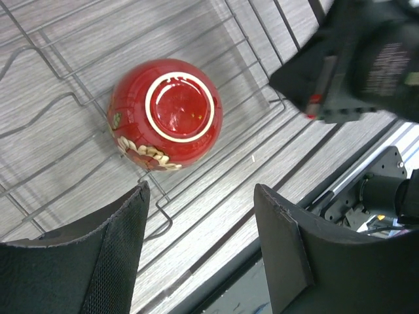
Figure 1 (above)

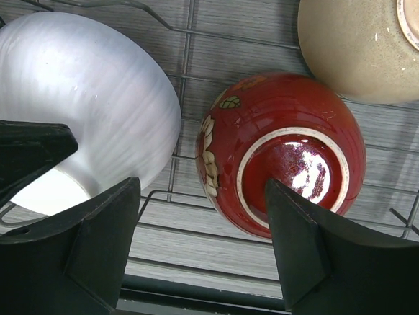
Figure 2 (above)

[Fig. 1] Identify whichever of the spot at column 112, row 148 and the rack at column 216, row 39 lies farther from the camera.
rack at column 216, row 39
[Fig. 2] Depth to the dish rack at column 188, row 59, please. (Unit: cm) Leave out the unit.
21.4
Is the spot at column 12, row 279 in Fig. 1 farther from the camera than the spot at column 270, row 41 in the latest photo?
No.
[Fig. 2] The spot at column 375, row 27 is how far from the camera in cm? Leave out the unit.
12.8
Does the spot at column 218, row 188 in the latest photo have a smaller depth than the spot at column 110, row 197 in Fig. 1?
Yes.
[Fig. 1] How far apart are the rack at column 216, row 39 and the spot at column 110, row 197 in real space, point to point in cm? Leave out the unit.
22.6
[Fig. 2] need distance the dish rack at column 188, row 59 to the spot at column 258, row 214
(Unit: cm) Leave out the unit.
13.0
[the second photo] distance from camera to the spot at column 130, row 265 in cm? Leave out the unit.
27.3
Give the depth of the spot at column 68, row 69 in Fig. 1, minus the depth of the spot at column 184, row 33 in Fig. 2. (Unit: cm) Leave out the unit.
4.8
